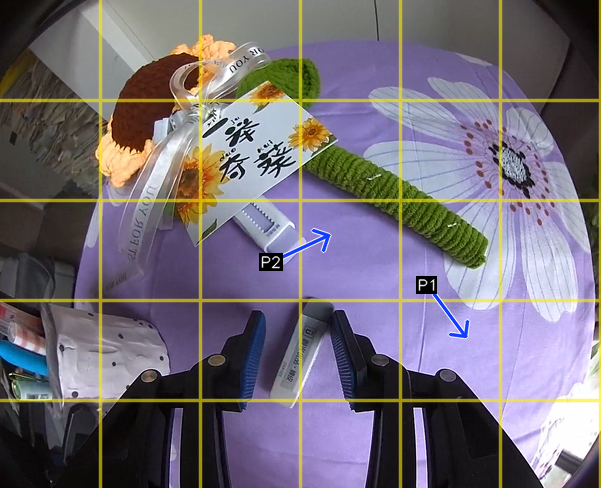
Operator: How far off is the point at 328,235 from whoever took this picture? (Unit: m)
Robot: The depth is 0.142 m.
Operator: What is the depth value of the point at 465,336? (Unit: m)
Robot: Around 0.106 m.
